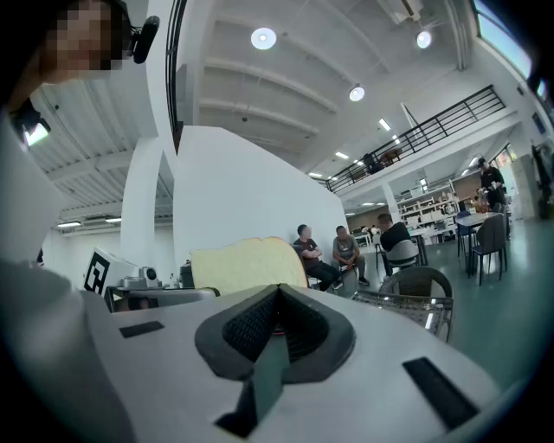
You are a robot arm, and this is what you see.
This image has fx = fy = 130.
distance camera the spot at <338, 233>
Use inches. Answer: approx. 96.6in
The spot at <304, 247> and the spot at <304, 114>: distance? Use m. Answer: approx. 6.014m
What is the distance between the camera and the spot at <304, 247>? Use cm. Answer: approx. 212.0cm
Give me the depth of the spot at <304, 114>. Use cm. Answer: approx. 492.8cm
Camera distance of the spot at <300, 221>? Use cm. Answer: approx. 266.6cm
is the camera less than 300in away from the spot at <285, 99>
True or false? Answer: true
